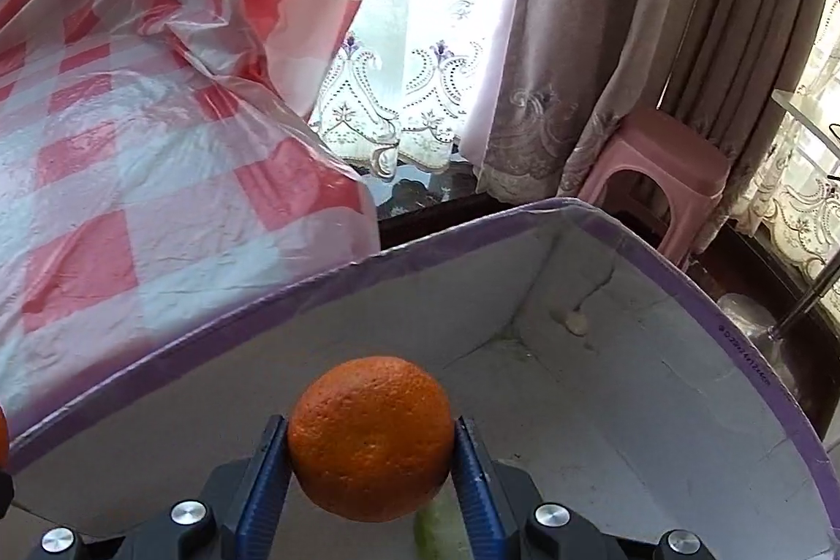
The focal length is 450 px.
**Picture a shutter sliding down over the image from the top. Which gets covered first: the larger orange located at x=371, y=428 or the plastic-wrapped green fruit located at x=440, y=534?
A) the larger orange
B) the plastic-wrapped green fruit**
A) the larger orange

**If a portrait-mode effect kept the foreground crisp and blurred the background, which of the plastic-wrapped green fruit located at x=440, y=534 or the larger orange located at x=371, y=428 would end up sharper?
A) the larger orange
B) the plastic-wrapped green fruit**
A) the larger orange

